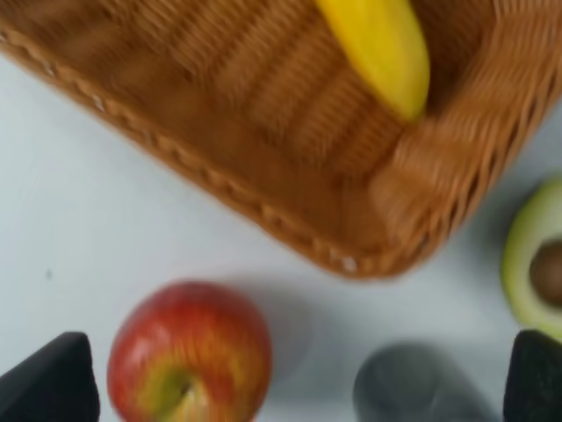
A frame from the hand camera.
Prompt: From where the camera sits, does the spot at pixel x=402, y=335 lie nearer than the spot at pixel x=501, y=150? True or false?
Response: False.

Prompt: Tell me the depth offset from the spot at pixel x=168, y=379 to the spot at pixel x=269, y=327. In cm, please. Use a full sentence.
Response: In this image, the spot at pixel x=269, y=327 is behind the spot at pixel x=168, y=379 by roughly 7.0 cm.

Prompt: I'd like the distance from the camera to the spot at pixel x=82, y=46. In cm, please. Use a full sentence.
Response: From the viewpoint of this photo, the spot at pixel x=82, y=46 is 23.9 cm away.

Prompt: Distance from the spot at pixel x=82, y=46 to the spot at pixel x=317, y=139 (cm)? Use a full sentence.
Response: As the crow flies, the spot at pixel x=317, y=139 to the spot at pixel x=82, y=46 is 11.8 cm.

